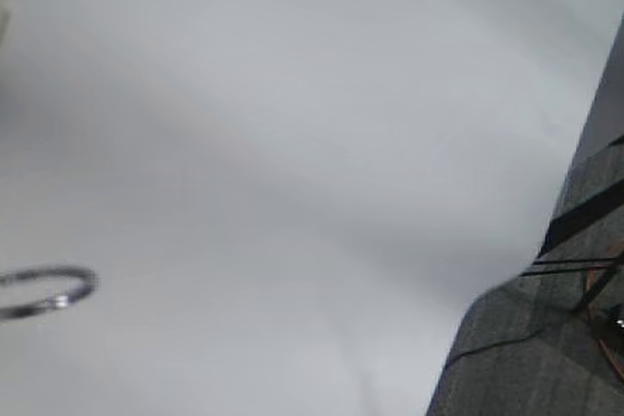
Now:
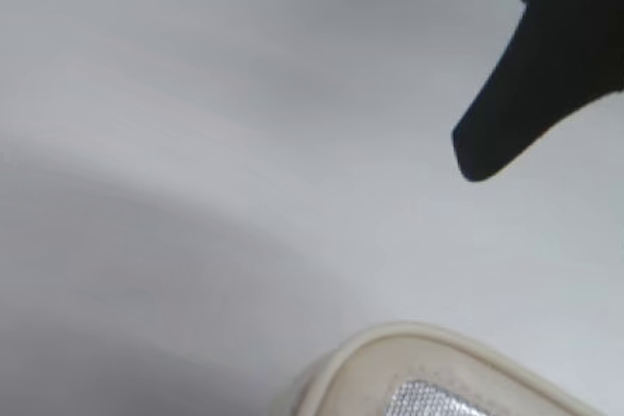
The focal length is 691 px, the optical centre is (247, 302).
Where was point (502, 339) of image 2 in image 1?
out of view
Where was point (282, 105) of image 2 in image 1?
out of view
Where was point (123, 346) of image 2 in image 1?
out of view
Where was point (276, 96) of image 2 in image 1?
out of view
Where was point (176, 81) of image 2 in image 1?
out of view
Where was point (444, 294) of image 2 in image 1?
out of view
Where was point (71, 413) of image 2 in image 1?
out of view
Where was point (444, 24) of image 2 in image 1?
out of view
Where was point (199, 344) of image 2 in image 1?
out of view
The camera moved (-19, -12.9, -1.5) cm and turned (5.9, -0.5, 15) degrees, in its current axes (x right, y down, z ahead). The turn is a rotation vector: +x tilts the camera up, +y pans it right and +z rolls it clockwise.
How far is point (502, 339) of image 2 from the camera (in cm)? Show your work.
Same point in image 1: out of view, so can't triangulate
Estimated depth: about 34.7 cm
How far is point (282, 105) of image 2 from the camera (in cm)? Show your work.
Same point in image 1: out of view, so can't triangulate
Estimated depth: about 39.2 cm
